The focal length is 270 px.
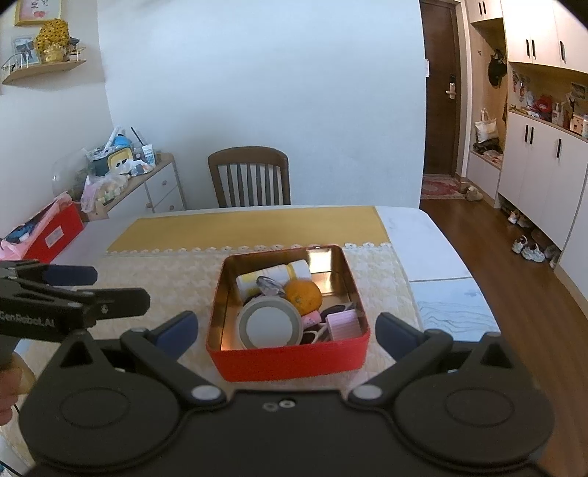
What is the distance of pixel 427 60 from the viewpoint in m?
2.014

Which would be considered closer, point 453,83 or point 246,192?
point 246,192

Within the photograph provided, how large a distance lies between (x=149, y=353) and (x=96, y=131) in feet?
4.885

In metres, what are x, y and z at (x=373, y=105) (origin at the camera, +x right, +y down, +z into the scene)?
(0.392, -0.669, 1.086)

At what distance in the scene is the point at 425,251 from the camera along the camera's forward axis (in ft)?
1.575

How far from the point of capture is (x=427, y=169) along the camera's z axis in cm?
268.2

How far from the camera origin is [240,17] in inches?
34.75

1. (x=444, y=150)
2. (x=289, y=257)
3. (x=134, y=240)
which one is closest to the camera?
(x=289, y=257)

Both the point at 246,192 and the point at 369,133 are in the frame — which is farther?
the point at 246,192

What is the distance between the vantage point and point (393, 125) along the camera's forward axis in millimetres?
1129

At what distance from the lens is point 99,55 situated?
0.917 metres

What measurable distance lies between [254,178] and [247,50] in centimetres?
64.4

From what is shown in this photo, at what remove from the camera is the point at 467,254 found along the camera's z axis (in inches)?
62.22

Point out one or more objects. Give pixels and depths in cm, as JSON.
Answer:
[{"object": "pink comb", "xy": [343, 324], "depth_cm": 31.3}, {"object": "wooden chair", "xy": [250, 176], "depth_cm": 129.2}, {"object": "red tin box", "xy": [290, 361], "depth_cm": 27.9}]

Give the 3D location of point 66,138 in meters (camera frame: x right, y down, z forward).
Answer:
(-0.977, -0.496, 0.834)

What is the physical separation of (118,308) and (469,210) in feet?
8.699

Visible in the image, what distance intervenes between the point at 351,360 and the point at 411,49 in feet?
4.290

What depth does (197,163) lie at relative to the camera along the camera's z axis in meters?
1.306
